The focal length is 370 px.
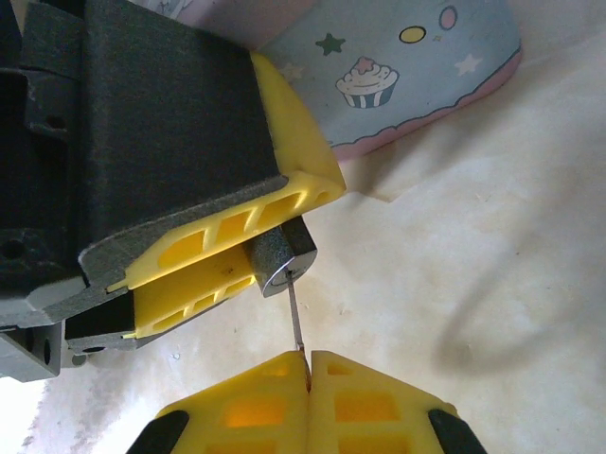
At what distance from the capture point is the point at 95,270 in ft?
0.201

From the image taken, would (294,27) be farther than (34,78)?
Yes

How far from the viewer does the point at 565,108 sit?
95 mm

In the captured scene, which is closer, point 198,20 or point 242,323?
point 198,20

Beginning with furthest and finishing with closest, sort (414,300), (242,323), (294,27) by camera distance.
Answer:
(242,323)
(414,300)
(294,27)

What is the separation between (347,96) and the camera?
4.11 inches

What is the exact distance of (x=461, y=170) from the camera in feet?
0.360

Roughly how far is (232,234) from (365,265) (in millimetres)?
58

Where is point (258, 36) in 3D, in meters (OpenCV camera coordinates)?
(-0.010, -0.043, 0.083)

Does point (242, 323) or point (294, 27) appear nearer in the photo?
point (294, 27)

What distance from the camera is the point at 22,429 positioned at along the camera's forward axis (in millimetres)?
326

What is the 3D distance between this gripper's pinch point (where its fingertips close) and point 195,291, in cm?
3.7

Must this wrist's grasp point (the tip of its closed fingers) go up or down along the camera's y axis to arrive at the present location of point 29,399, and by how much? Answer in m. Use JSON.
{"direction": "down", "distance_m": 0.123}

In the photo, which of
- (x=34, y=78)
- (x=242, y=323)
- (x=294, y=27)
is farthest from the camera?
(x=242, y=323)

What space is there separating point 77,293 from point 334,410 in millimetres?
49

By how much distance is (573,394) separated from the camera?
7.9 cm

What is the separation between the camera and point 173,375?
0.185m

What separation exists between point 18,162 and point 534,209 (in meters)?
0.111

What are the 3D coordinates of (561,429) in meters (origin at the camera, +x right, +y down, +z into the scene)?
(0.055, 0.044, 0.079)

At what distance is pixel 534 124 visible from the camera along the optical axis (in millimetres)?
99

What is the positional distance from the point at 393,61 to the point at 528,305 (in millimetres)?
70

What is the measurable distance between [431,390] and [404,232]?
0.152 ft

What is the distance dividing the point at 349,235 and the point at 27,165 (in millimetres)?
95

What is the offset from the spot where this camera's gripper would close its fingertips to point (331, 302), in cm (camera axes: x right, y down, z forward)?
(0.8, -0.9, 3.6)

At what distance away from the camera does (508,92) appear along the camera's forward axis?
4.17 inches

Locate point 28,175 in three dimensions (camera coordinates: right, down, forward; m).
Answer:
(-0.046, -0.009, 0.060)

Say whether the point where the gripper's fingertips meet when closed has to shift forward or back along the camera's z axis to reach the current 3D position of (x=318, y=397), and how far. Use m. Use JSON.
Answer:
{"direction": "back", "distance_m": 0.026}
